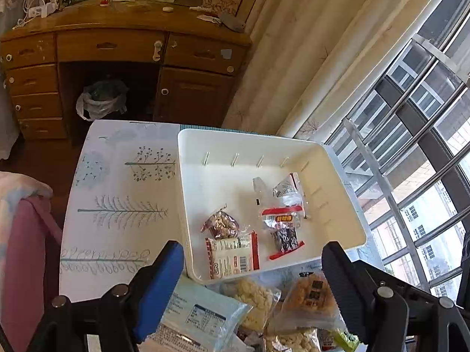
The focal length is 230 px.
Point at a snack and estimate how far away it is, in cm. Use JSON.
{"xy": [289, 351], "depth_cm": 27.9}
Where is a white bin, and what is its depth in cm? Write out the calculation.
Position in the image: (231, 157)
Opposite edges: (250, 133), (279, 267)
Apparent size = sqrt((279 - 250)^2 + (267 - 133)^2) = 137 px
Physical size: about 26.2 cm
Depth = focal length * physical size / apparent size = 230 * 26.2 / 137 = 44.0 cm
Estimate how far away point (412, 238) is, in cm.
49.4
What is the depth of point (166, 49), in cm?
76.8
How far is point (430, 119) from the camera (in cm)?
45.0
